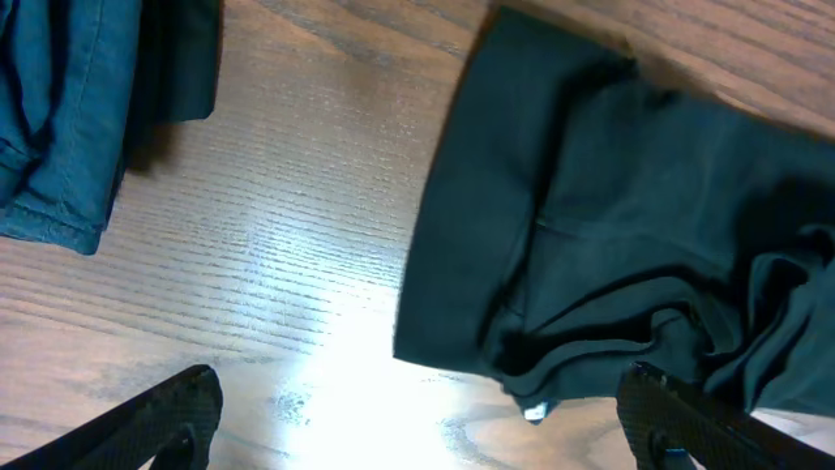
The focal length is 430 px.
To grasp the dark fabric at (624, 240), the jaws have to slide right.
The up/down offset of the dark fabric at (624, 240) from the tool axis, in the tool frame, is 42 mm down.
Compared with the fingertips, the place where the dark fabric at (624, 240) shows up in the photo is higher.
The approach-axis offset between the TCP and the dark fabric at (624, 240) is 156 mm.
